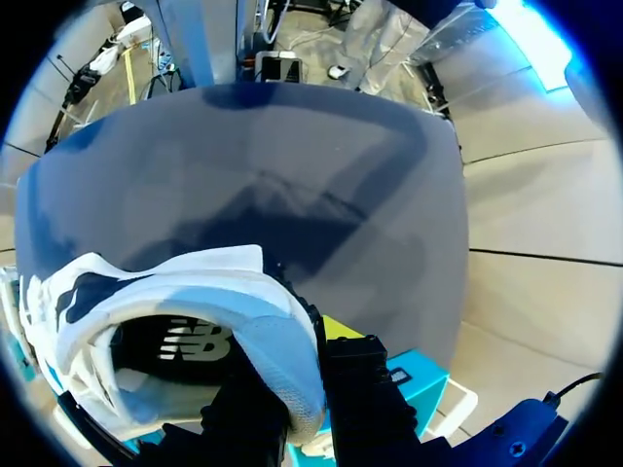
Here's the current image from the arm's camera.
Q1. What is the true 3D distance from the heel collar seen at (223, 321) to the spot at (345, 164), in inches?
A1. 14.5 inches

Q2. What's the camera's distance to the heel collar seen at (223, 321), in inches?
A2. 2.6 inches

Q3. The spot at (460, 98) and the spot at (191, 235): which of them is farther from the lens?
A3. The spot at (460, 98)

Q4. depth of the spot at (328, 295)
(Unit: inches)
A4. 14.7 inches

